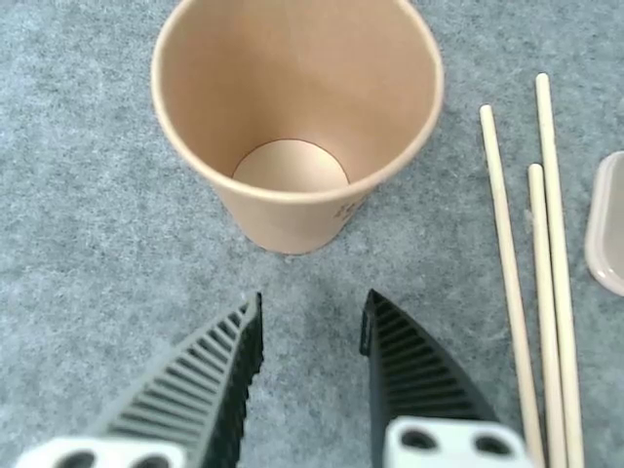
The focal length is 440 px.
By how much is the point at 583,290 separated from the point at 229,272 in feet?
0.51

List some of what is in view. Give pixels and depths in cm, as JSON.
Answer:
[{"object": "upright cup", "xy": [292, 127], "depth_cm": 19.2}]

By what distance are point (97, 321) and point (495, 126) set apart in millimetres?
200

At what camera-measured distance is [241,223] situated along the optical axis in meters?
0.16

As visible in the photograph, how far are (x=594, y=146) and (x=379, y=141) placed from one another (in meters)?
0.13

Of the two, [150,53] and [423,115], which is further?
[150,53]

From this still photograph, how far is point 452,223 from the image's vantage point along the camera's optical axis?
199 mm

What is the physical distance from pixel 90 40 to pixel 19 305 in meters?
0.13

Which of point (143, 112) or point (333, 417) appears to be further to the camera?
point (143, 112)

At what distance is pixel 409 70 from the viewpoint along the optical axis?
0.12 m

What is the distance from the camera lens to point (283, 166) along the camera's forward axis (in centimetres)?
19.7

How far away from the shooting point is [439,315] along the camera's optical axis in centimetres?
18.7

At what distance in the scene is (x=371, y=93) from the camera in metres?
0.15

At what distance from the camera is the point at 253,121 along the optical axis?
0.18 m

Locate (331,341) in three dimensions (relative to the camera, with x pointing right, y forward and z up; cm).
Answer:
(0.8, 18.1, -4.4)

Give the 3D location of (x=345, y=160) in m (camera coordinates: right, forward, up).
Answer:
(0.015, 0.192, 0.032)

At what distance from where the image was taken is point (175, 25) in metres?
0.11

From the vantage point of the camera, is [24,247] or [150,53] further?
[150,53]
